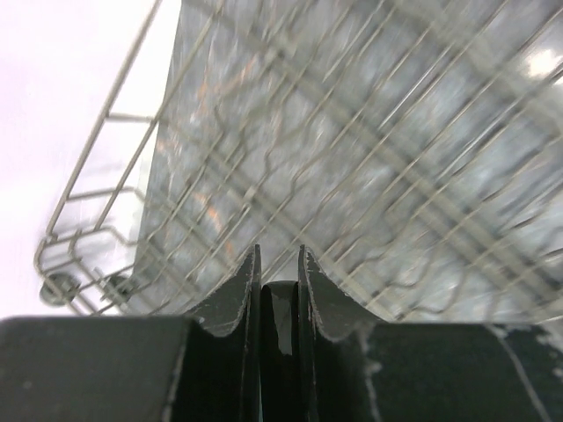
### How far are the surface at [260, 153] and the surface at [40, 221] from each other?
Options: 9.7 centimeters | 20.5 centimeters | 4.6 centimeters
20.5 centimeters

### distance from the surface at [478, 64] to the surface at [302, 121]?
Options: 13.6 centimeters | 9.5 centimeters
13.6 centimeters

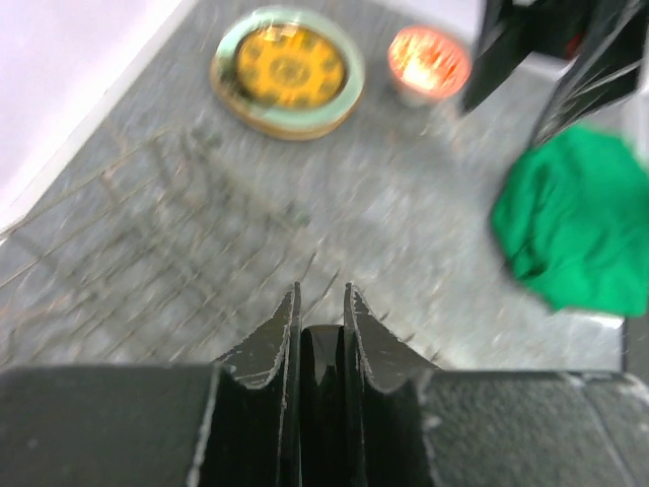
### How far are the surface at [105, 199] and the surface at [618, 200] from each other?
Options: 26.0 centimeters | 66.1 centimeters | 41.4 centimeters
66.1 centimeters

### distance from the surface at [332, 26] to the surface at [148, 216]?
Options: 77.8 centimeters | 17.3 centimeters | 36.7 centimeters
36.7 centimeters

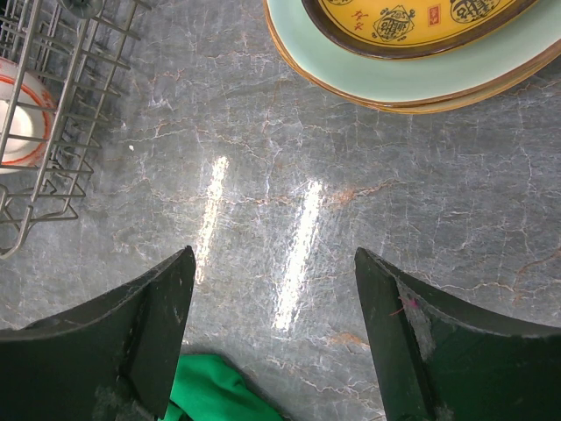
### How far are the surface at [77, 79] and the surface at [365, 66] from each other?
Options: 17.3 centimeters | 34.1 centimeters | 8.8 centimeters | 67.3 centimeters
34.1 centimeters

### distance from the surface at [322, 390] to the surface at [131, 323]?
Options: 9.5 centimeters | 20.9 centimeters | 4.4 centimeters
20.9 centimeters

